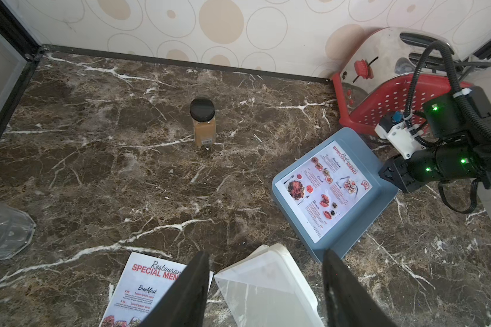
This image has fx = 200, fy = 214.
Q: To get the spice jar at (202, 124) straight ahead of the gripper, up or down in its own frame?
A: down
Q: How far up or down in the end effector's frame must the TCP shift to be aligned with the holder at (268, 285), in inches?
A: 5.1 in down
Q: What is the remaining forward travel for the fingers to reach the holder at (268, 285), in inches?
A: 2.5 in
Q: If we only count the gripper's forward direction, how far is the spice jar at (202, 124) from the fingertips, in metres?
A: 0.280 m
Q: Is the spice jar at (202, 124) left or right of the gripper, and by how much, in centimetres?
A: 11.1 cm left
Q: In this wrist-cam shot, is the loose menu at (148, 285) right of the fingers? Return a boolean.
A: false
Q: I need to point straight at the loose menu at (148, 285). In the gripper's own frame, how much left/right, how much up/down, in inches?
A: 7.3 in left, then 9.4 in down
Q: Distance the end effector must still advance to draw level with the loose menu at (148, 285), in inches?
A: 5.1 in
